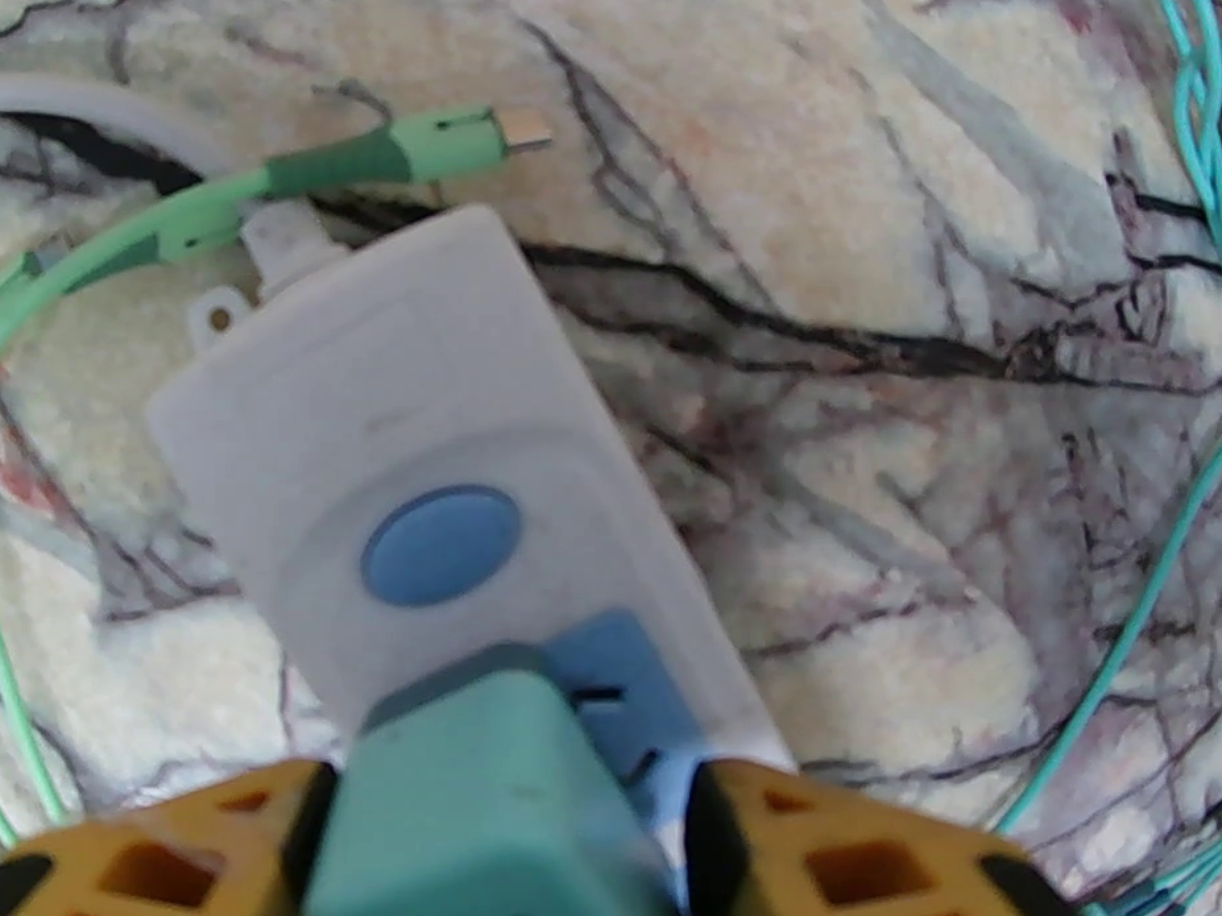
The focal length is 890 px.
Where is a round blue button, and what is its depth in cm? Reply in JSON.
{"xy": [438, 548], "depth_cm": 10.1}
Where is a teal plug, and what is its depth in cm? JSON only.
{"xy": [487, 833], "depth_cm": 6.6}
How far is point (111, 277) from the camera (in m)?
0.128
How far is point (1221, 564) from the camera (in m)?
0.146
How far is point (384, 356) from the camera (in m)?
0.100
